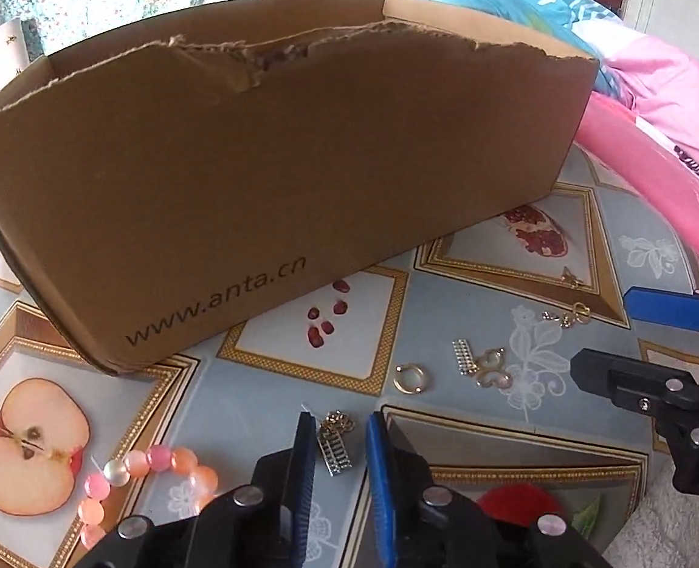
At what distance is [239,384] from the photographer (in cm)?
13.5

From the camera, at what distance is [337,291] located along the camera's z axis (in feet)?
0.556

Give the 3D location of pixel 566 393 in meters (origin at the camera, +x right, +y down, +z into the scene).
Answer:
(0.097, 0.045, 0.141)

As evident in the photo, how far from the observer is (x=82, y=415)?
4.64 inches

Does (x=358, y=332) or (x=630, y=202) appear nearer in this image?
(x=358, y=332)

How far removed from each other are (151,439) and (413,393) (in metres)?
0.102

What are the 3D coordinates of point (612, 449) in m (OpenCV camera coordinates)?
(0.118, 0.067, 0.122)

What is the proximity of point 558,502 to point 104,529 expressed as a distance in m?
0.169

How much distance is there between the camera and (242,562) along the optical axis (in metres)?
0.055

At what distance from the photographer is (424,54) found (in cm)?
10.7

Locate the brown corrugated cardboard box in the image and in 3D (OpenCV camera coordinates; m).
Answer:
(275, 183), at (-0.023, -0.032, 0.115)

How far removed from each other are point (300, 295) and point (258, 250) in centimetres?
3.9

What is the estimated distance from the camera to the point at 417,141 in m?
0.137

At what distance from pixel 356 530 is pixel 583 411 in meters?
0.110

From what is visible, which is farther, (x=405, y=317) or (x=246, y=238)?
(x=405, y=317)

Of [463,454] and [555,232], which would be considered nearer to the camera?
[463,454]

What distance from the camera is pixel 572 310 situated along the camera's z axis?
0.175 metres

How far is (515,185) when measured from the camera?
208 millimetres
